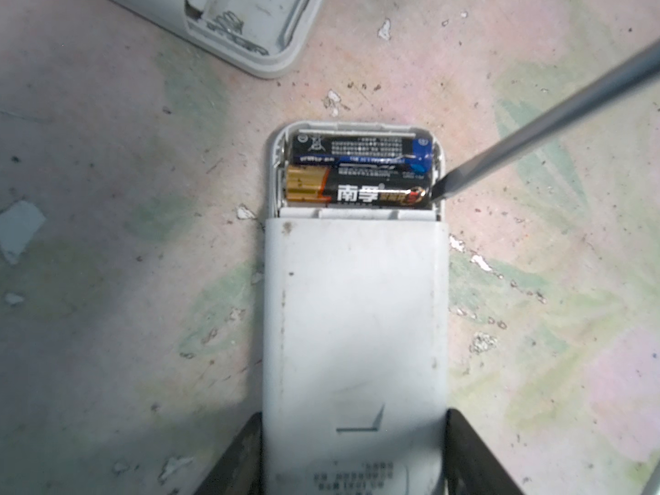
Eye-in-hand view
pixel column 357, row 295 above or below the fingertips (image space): Above
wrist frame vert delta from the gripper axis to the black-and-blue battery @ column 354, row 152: Up 2.8 inches
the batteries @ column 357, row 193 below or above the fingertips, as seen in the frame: Above
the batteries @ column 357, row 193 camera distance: 3.5 inches
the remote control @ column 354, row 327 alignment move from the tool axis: Right 0.0 inches, up 1.3 inches
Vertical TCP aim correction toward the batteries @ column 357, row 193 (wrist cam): Up
